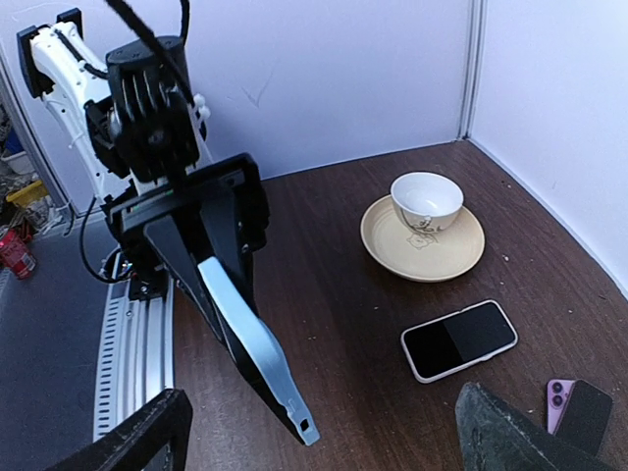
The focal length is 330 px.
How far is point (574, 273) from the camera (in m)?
0.442
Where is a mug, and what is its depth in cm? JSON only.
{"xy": [428, 200], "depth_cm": 54.7}
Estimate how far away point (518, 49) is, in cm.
53.7
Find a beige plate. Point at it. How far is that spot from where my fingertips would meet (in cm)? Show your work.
Where the fingertips would meet: at (324, 411), depth ≈ 9.2 cm
Beige plate: at (419, 257), depth ≈ 49.6 cm
Ahead = object depth - fingertip depth = 49.6 - 9.2 = 40.4 cm
Right of the fingertips ≈ 15.3 cm
Down from the fingertips ≈ -1.7 cm
Distance = sqrt(ahead^2 + right^2 + down^2) = sqrt(40.4^2 + 15.3^2 + (-1.7)^2) = 43.2 cm
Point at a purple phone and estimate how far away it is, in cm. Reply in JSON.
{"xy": [559, 388], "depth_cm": 31.0}
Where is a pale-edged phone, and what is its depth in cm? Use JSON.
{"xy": [444, 345], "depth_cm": 38.0}
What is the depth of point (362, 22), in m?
0.576
